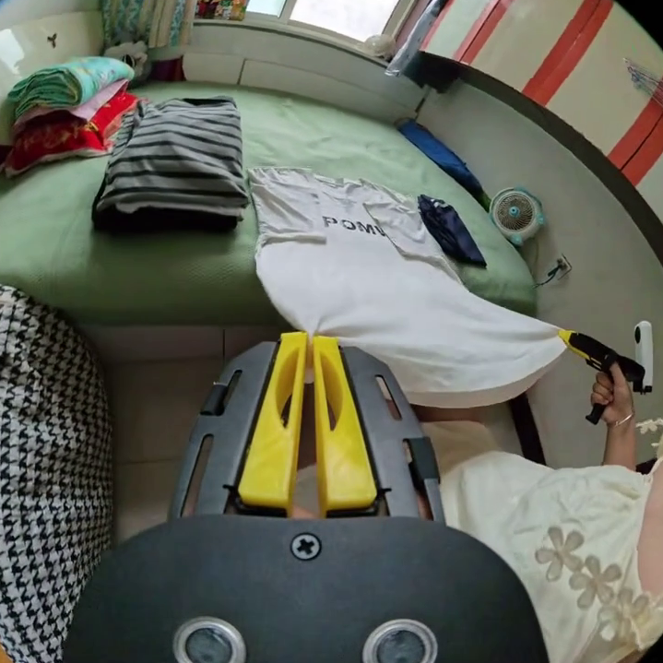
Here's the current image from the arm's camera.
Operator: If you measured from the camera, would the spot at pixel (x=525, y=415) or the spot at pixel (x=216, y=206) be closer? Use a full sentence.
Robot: In the comparison between the spot at pixel (x=525, y=415) and the spot at pixel (x=216, y=206), the closer to the camera is the spot at pixel (x=216, y=206).
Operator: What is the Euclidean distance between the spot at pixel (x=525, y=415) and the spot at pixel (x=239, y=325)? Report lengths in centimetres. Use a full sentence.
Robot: The straight-line distance between the spot at pixel (x=525, y=415) and the spot at pixel (x=239, y=325) is 160.4 cm.
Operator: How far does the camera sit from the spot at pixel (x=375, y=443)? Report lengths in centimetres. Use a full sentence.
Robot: From where the picture was taken, the spot at pixel (x=375, y=443) is about 7.6 cm away.
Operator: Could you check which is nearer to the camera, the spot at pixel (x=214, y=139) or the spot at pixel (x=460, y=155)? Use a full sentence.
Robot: Measured from the camera, the closer of the spot at pixel (x=214, y=139) and the spot at pixel (x=460, y=155) is the spot at pixel (x=214, y=139).
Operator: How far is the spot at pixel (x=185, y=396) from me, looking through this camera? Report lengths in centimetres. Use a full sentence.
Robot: Looking through the camera, the spot at pixel (x=185, y=396) is about 68.4 cm away.
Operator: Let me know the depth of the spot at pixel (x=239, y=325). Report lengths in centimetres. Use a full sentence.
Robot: The distance between the lens and the spot at pixel (x=239, y=325) is 51.0 cm.
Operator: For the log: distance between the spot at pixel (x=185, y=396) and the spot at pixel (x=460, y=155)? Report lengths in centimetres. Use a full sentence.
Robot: Taking depth into account, the spot at pixel (x=185, y=396) and the spot at pixel (x=460, y=155) are 200.0 cm apart.
